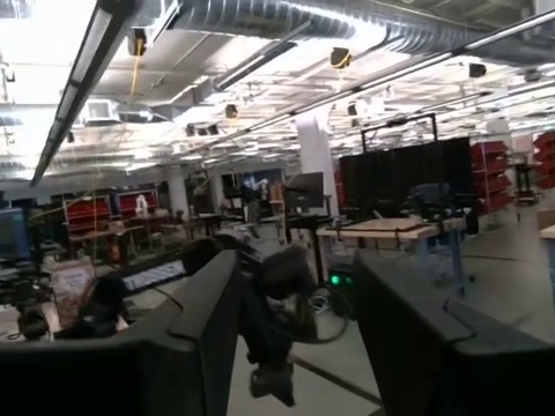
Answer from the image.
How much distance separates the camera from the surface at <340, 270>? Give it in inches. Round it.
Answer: 153in
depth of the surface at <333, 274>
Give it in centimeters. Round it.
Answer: 398cm
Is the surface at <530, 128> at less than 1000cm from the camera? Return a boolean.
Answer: True
